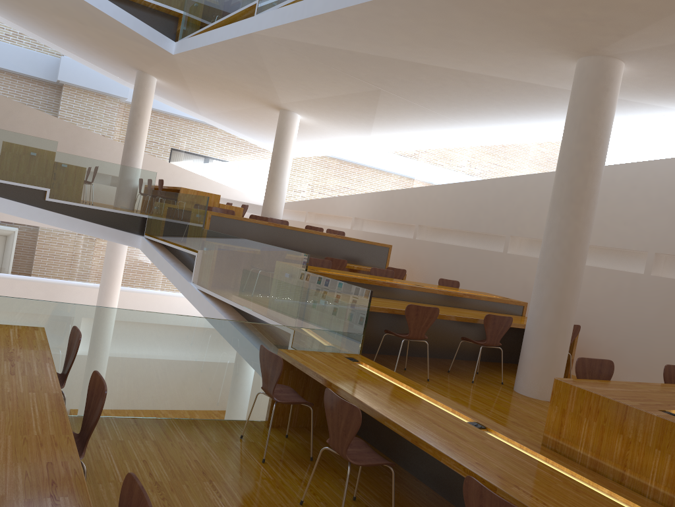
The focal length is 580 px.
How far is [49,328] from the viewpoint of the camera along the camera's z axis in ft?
12.7

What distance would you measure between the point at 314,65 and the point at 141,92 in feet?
18.9

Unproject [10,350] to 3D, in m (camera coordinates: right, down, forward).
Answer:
(-1.78, 0.53, 3.19)

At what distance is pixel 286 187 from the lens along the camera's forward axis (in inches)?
463

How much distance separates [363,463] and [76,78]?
1328 centimetres

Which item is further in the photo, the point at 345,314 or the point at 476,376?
the point at 476,376

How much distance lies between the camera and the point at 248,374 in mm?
4514

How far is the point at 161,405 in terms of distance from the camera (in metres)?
4.25

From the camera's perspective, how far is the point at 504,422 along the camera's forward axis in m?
4.46

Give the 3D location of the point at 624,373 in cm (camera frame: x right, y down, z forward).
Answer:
(332, 139, 675)

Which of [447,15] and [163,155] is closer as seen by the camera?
[447,15]

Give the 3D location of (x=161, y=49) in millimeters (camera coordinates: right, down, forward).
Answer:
(-3052, -3531, 10117)

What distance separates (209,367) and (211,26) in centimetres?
635

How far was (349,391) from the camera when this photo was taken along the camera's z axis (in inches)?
143

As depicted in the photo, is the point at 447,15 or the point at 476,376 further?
the point at 476,376

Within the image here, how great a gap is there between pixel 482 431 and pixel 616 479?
71cm

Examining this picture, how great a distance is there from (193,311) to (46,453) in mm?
13677

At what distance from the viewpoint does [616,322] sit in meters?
6.93

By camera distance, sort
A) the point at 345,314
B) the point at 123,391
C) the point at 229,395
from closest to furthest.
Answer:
1. the point at 123,391
2. the point at 229,395
3. the point at 345,314

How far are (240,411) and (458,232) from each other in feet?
20.4

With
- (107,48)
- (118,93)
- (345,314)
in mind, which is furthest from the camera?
(118,93)

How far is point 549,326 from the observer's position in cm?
550

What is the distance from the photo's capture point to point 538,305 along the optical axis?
5583mm
